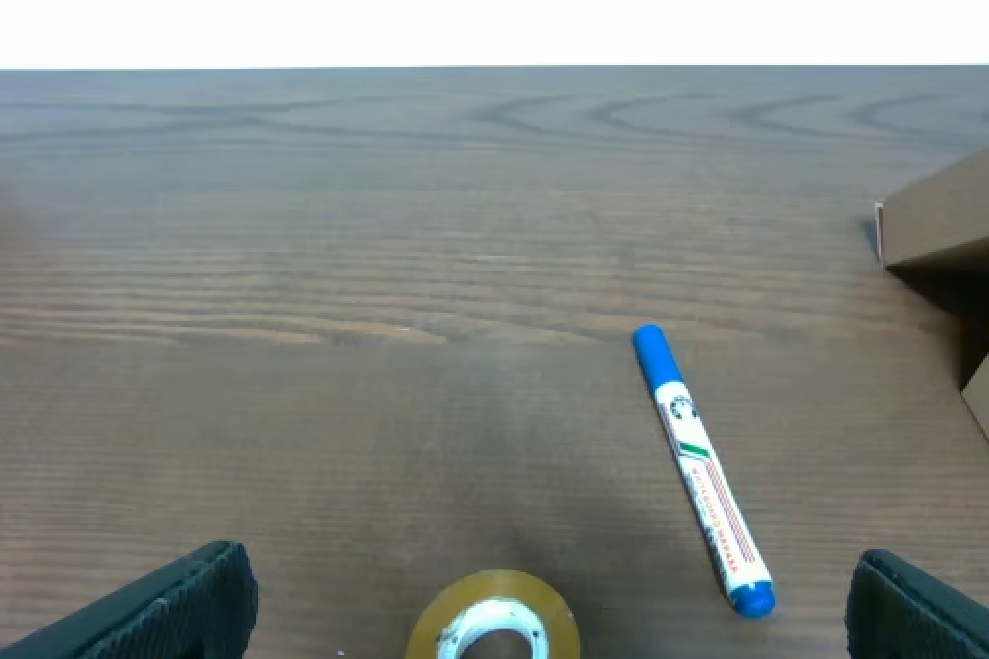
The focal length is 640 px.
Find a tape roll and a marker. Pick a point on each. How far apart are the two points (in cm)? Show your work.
Tape roll: at (494, 600), depth ≈ 21.6 cm
Marker: at (734, 553), depth ≈ 23.0 cm
Difference across the image ≈ 8.6 cm
Depth difference = 23.0 - 21.6 = 1.4 cm
Straight-line distance = sqrt(difference across the image^2 + depth difference^2) = sqrt(8.6^2 + 1.4^2) = 8.7 cm
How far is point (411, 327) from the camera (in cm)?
33.2
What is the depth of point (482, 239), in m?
0.39
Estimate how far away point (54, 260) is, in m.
0.38
